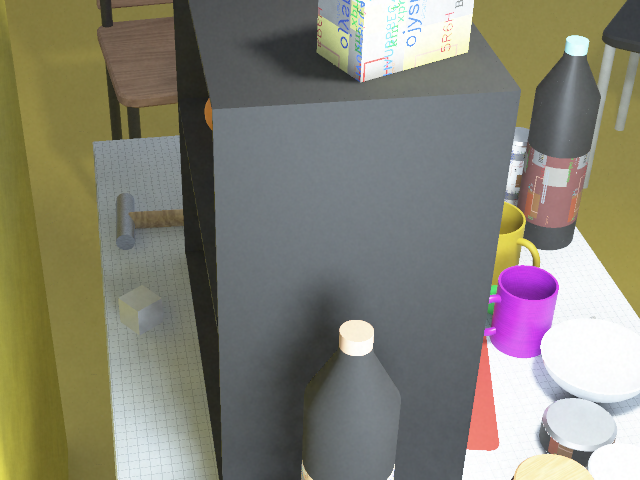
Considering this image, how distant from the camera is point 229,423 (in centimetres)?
110.0

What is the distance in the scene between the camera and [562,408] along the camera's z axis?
4.196ft

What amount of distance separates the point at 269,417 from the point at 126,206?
60.3cm

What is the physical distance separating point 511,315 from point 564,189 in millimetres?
258

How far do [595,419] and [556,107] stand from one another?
0.436m

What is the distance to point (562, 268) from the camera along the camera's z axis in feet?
5.134

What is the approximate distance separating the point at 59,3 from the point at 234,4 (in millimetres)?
3113

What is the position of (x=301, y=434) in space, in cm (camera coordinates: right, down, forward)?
(-1.9, 19.9, 112.7)

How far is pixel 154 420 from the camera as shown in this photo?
129.1cm

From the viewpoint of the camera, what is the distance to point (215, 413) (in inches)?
51.04

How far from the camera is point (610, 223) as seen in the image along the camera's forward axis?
2.928 metres

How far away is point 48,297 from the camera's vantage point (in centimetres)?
259.5

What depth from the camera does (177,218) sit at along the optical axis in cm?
160.3

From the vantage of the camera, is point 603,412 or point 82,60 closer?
point 603,412

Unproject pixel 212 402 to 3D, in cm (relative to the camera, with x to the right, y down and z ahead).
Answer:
(-12.8, 19.4, 131.1)

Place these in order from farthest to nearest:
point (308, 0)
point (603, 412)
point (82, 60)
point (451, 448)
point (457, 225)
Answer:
point (82, 60)
point (603, 412)
point (451, 448)
point (308, 0)
point (457, 225)

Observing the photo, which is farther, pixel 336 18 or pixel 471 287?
pixel 471 287

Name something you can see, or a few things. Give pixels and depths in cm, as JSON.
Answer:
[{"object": "mug", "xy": [519, 316], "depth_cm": 136.6}, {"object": "can", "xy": [576, 429], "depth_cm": 125.1}]
